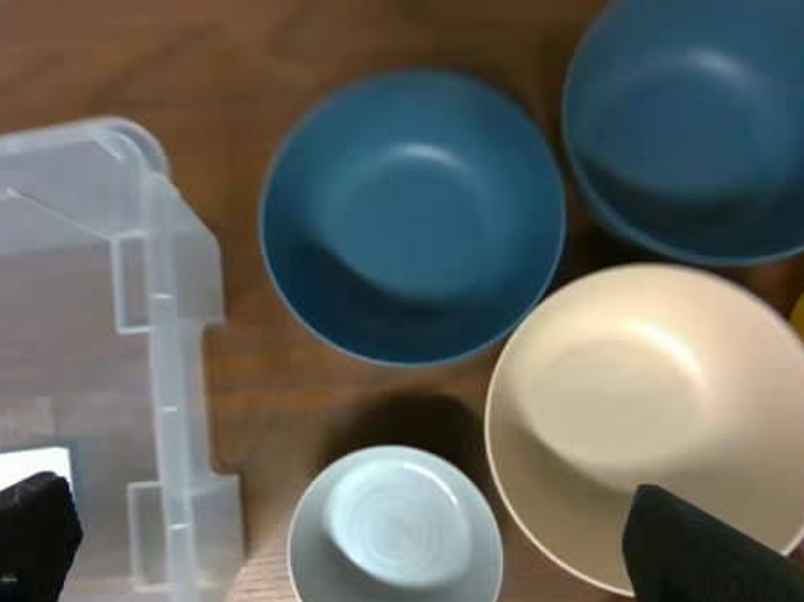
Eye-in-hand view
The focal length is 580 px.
Tell me the distance from the viewpoint to the blue bowl at (415,220). Report lengths in mm.
Answer:
382 millimetres
Does the hand's line of travel pass the blue bowl at (415,220) at a distance of 26 millimetres or less? Answer yes or no.
Answer:
no
